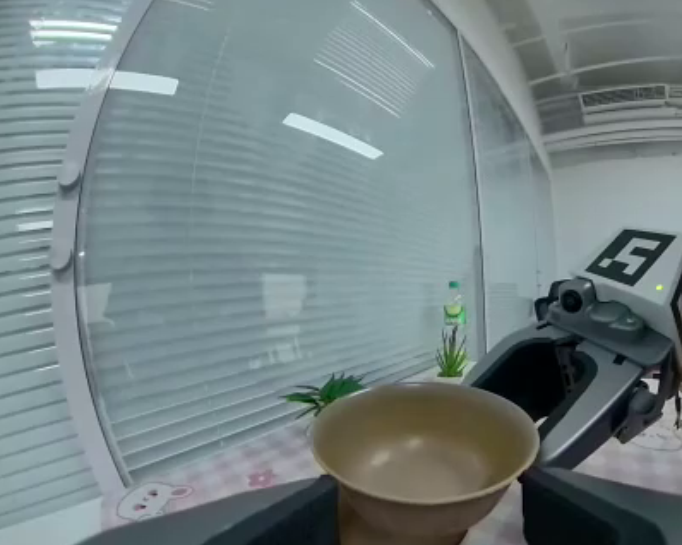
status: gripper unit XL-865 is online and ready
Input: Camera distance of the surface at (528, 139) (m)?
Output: 1.751 m
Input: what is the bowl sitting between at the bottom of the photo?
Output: it's between the two dark gripper fingers.
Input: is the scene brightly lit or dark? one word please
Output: bright
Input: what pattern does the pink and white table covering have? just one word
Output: checkered
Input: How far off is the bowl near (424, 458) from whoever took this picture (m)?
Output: 0.099 m
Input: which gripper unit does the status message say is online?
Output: the unit that's online is XL-865.
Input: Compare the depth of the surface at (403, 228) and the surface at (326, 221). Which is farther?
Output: the surface at (403, 228)
